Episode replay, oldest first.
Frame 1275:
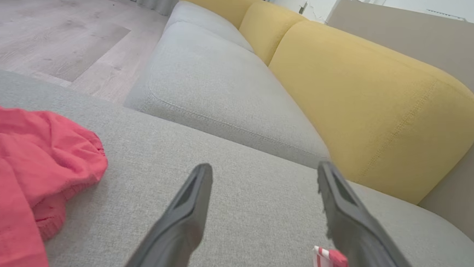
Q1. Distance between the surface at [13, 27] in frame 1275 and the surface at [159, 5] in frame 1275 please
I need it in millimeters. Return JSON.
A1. {"value_mm": 2289}

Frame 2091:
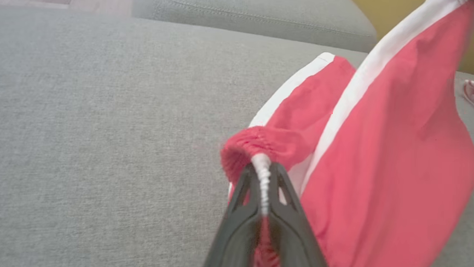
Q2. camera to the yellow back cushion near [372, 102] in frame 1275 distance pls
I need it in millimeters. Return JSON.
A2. {"value_mm": 748}

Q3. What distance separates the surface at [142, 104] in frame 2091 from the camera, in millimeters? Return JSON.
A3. {"value_mm": 237}

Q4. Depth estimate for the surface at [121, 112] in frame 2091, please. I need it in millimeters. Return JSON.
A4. {"value_mm": 227}

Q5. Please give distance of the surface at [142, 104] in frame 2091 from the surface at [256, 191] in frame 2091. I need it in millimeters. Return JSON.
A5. {"value_mm": 182}

